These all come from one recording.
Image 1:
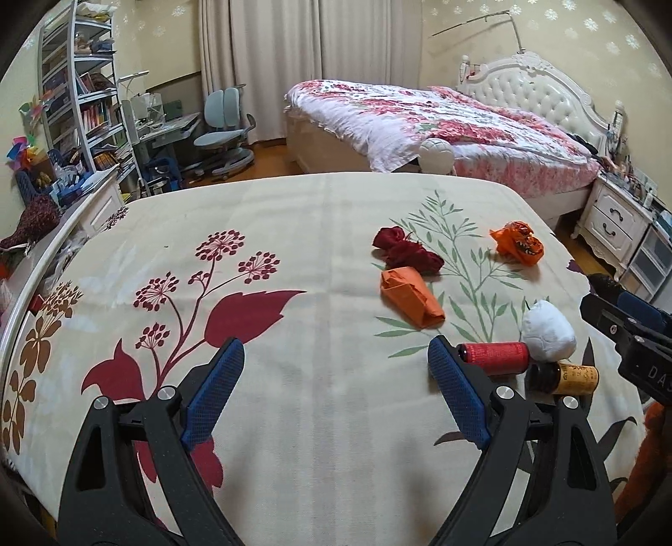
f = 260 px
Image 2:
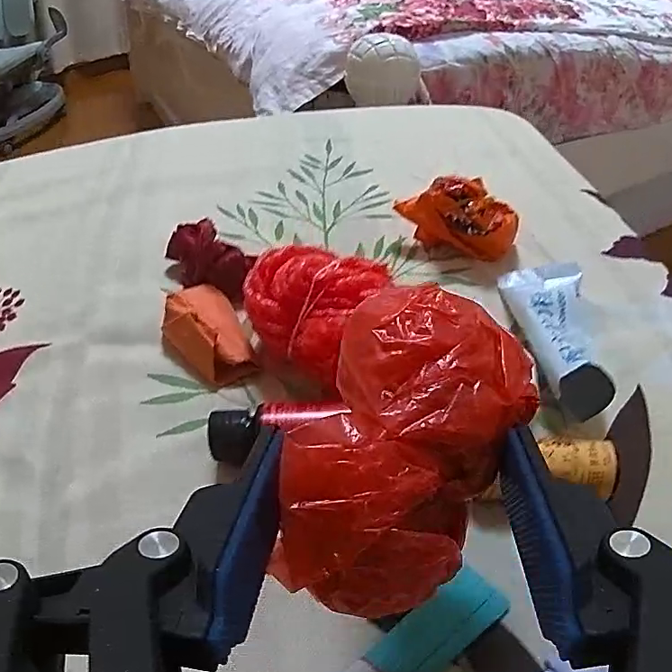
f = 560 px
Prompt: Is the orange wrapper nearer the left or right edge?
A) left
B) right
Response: B)

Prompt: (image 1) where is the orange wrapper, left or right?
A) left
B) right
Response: B)

